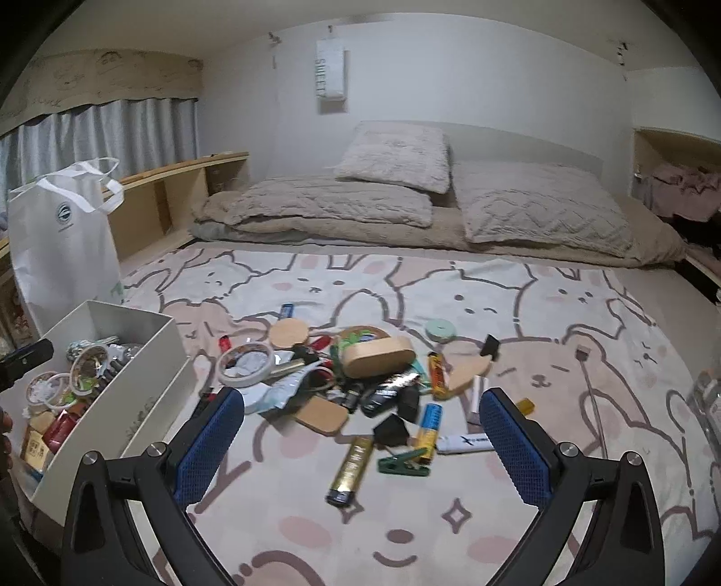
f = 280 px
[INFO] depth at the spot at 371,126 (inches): 35.8
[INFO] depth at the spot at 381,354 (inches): 12.7
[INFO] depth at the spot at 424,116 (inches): 36.6
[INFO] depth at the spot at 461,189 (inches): 34.1
